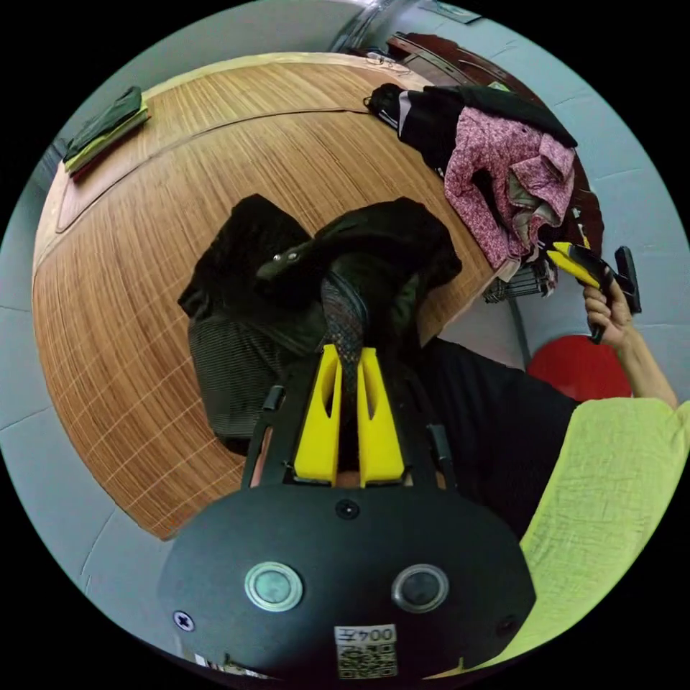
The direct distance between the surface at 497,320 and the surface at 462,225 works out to 142.2 cm.
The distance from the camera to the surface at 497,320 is 154.3 cm.
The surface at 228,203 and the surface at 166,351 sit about 30.4 cm from each other.
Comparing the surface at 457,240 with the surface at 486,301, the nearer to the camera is the surface at 457,240.
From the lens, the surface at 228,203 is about 29.8 cm away.
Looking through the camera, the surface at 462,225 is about 53.2 cm away.
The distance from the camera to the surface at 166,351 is 26.7 cm.
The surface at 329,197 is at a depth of 37.1 cm.
